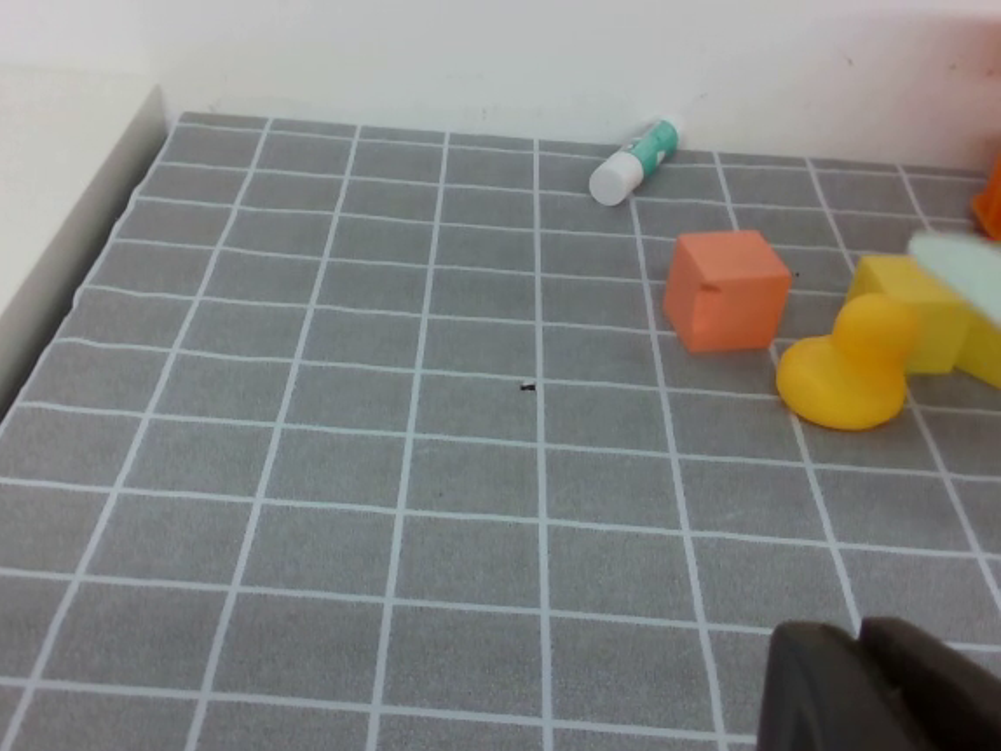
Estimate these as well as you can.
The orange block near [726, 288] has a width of 5.1 centimetres.
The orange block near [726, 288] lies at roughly 42.4 centimetres from the camera.
